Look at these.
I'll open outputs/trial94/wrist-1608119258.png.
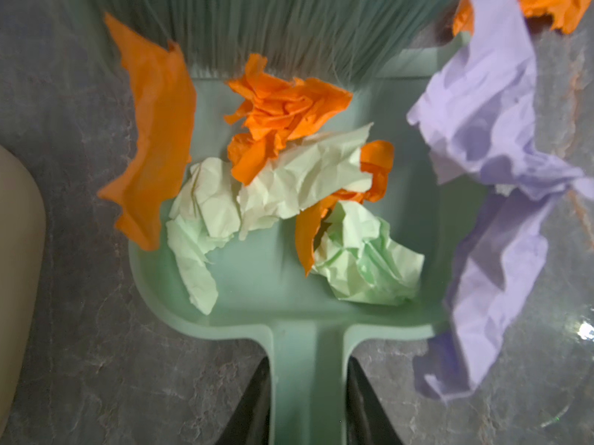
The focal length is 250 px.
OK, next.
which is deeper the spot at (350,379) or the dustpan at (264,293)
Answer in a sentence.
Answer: That would be the dustpan at (264,293).
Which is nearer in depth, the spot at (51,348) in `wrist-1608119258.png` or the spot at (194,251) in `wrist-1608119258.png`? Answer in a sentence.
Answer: The nearer one is the spot at (194,251) in `wrist-1608119258.png`.
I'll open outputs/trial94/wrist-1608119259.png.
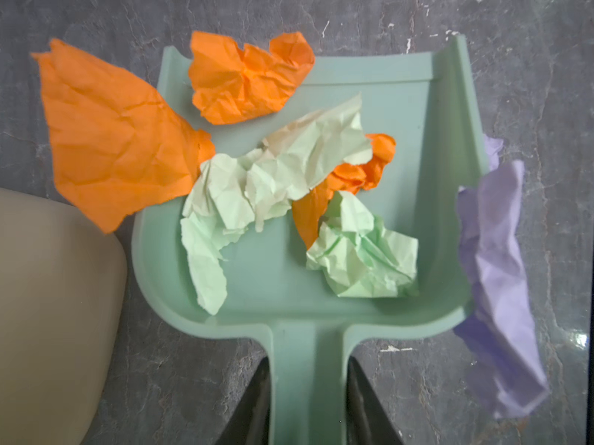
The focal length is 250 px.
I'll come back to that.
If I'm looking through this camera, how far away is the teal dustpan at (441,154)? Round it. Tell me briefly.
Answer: Around 12 cm.
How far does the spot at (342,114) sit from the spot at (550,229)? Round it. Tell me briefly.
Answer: 22 cm or so.
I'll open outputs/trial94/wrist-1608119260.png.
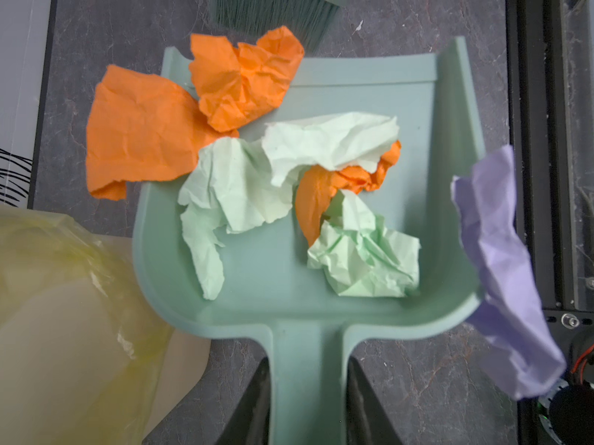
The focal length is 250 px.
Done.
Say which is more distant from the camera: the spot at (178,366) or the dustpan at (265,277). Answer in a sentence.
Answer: The spot at (178,366) lies farther out.
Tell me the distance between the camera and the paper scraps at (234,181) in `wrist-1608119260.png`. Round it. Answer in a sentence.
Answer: The depth is 12 cm.
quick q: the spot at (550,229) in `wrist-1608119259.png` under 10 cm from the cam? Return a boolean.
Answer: False
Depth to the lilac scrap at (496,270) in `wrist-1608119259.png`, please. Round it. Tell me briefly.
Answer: Estimated at 8 cm.
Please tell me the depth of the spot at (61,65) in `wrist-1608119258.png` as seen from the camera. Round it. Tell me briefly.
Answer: Roughly 13 cm.
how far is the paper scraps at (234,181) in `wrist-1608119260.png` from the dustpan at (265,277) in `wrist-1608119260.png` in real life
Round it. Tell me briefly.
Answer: Just about 5 cm.
